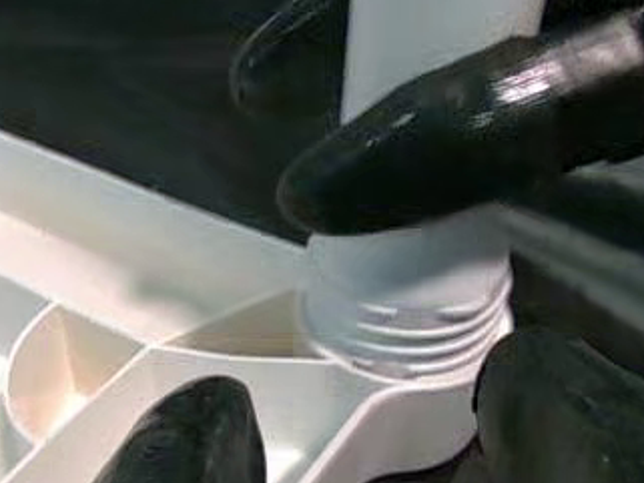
Could you estimate how far pixel column 251, row 81 is from the camera (inches)? Just the number.
7.2
Estimate the distance between the camera and pixel column 99, row 243. In inches, please. Just the number.
9.6
Which of these is closer to the viewer: pixel column 446, row 159 or pixel column 107, row 253?
pixel column 446, row 159
Pixel column 498, row 101 — depth (inches)? Just the number.
5.0
How much distance separates the camera from pixel column 107, row 17 (inches)? Just the number.
13.5
Can you measure pixel column 484, row 109 to pixel column 107, row 17 (inches)? Just the number.
10.0
